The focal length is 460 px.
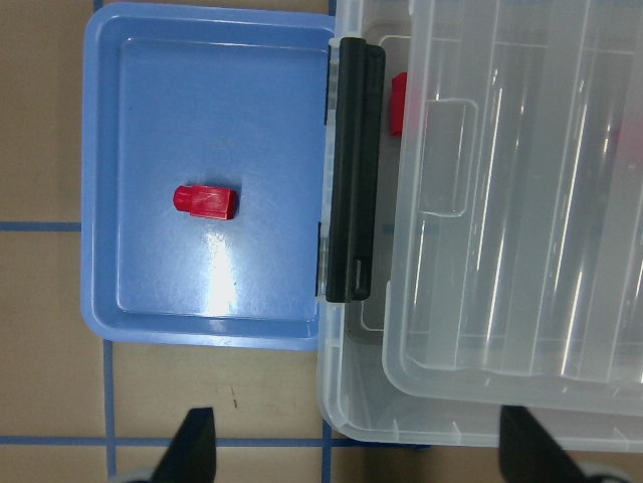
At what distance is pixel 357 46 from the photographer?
30.3 centimetres

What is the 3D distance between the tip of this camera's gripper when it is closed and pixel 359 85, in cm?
21.8

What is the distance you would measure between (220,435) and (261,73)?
1.263ft

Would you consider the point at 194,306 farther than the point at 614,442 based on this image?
Yes

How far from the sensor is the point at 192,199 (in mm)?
454

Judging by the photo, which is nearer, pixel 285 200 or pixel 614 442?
pixel 614 442

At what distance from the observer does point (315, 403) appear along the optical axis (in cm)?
50.4

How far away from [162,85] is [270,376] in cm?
32.3

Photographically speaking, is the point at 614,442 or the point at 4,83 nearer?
the point at 614,442

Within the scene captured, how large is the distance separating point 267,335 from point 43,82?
0.343m

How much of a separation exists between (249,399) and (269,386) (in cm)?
2.6

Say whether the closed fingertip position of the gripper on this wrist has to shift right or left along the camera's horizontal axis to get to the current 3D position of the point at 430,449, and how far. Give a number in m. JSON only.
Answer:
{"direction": "right", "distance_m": 0.103}

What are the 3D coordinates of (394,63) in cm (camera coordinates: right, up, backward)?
(6.9, 17.9, -47.0)

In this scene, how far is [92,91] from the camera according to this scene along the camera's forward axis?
0.447m

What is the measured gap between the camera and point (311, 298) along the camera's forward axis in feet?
1.618

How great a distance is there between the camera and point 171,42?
46.6 centimetres

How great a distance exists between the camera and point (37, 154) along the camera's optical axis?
475mm

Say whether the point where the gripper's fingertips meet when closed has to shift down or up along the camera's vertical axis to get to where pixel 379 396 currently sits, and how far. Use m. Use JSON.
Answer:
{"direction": "down", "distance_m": 0.068}

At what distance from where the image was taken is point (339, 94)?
0.309m

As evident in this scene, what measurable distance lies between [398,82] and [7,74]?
0.393 metres

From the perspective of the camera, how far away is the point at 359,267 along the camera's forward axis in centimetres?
32.2

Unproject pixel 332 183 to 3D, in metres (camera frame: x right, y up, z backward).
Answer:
(0.004, 0.039, -0.315)

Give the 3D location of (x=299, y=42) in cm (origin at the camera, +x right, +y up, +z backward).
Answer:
(-2.6, 19.7, -46.3)

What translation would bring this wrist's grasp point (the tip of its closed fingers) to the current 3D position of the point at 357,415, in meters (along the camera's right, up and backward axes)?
(0.011, -0.070, -0.184)

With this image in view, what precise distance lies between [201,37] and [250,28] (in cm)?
5.2
